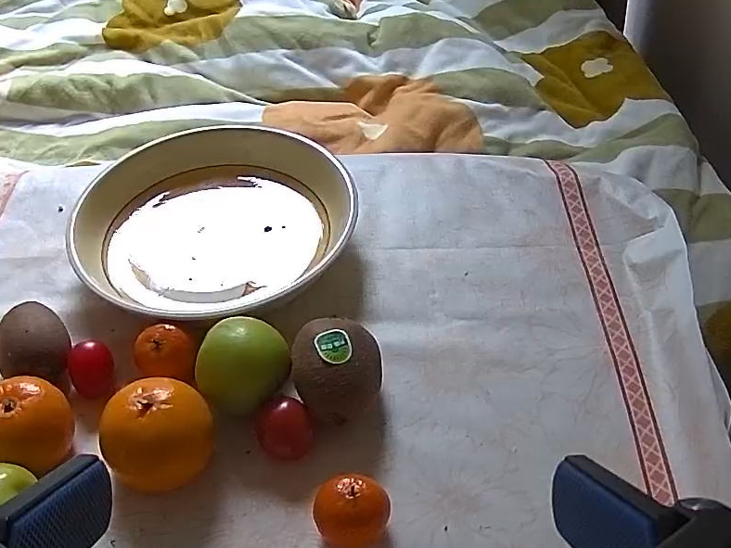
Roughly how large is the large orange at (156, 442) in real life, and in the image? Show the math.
Real size ~ 6.0 cm
Edges: (156, 377), (156, 491)
Apparent size = 491 - 377 = 114 px
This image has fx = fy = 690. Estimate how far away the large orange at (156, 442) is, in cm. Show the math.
Depth = focal length * real size / apparent size = 690 * 6.0 / 114 = 36.3 cm
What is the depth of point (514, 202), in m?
0.52
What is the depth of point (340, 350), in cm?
36.9
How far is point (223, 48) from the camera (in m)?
1.02
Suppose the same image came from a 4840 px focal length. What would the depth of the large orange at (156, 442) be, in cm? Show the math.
Depth = focal length * real size / apparent size = 4840 * 6.0 / 114 = 254.7 cm
